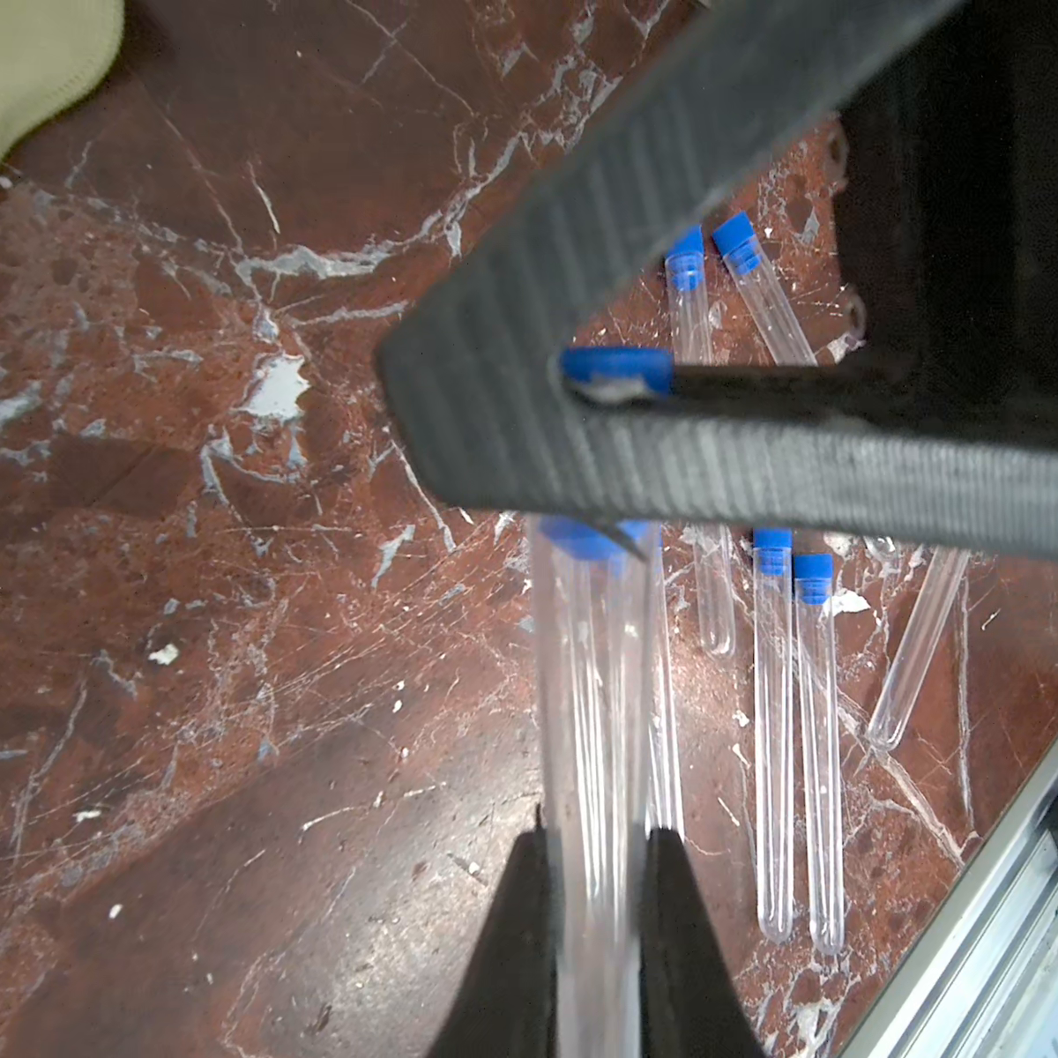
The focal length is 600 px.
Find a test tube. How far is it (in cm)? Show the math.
Location: (813, 567)
Edges: (813, 554), (826, 954)
Size in the image = √((826 - 813)² + (954 - 554)²) = 400 px
True size ≈ 16.5 cm
Depth = focal length × true size / size in the image = 600 × 16.5 / 400 = 24.8 cm
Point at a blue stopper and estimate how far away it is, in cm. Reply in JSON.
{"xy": [737, 236], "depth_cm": 24.2}
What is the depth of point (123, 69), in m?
0.167
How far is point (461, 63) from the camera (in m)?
0.208
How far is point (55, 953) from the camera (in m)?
0.154
